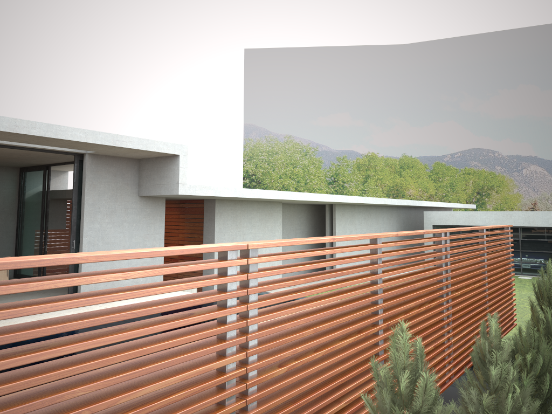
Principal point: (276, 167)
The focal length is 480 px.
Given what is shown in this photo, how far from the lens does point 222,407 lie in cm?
254

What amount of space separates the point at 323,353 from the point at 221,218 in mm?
11050

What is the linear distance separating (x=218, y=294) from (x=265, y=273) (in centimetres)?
40

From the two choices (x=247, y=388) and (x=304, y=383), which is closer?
(x=247, y=388)

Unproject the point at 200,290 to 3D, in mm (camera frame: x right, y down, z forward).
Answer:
(-2274, 3728, 14408)

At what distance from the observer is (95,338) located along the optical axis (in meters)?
1.96

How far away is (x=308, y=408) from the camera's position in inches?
125

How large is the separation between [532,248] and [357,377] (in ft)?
65.1

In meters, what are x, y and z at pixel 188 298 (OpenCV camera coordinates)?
(-0.44, 0.66, 2.40)

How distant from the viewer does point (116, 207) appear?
11310 mm

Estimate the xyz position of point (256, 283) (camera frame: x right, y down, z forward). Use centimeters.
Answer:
(-11, 69, 282)

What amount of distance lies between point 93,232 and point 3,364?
9.72 metres

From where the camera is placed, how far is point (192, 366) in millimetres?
2415

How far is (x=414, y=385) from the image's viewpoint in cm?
256

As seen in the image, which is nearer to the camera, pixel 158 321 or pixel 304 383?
pixel 158 321

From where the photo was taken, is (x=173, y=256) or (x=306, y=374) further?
(x=173, y=256)

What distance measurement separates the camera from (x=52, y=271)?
1533cm

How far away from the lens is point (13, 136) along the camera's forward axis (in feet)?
27.7

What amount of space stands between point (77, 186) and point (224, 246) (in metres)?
9.23

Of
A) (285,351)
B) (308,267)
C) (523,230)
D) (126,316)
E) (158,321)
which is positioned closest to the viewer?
(126,316)

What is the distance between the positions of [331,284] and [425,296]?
1.95m

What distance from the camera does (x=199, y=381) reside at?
244cm

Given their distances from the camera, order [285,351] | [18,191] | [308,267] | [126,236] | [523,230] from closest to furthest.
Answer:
[285,351]
[308,267]
[126,236]
[18,191]
[523,230]
